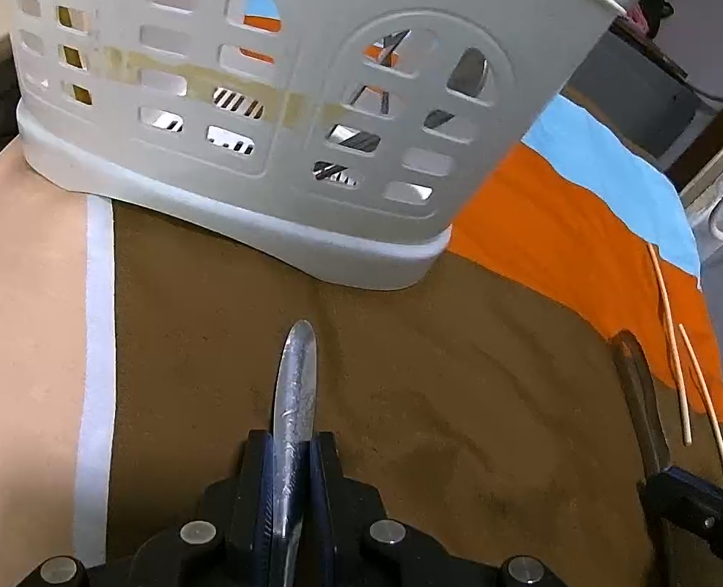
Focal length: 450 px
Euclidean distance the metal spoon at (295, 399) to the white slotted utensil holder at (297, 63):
9 cm
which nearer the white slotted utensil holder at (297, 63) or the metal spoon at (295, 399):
The white slotted utensil holder
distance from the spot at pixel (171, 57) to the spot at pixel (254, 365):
9 cm
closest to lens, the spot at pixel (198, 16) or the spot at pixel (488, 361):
The spot at pixel (198, 16)
